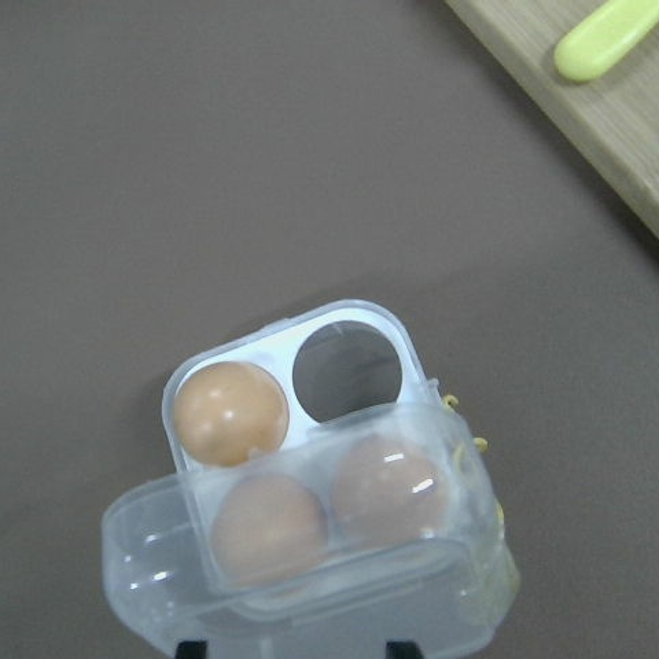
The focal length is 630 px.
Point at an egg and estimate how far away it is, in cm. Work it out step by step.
Position in the image: (229, 405)
Opposite edges: (175, 430), (283, 394)
Apparent span = √((283 − 175)² + (430 − 394)²) = 114 px
Physical span ≈ 4.3 cm
Distance = focal length × physical span ÷ apparent span = 630 × 4.3 ÷ 114 = 23.8 cm
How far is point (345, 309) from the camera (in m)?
0.251
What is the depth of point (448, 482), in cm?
21.5
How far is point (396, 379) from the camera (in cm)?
24.8
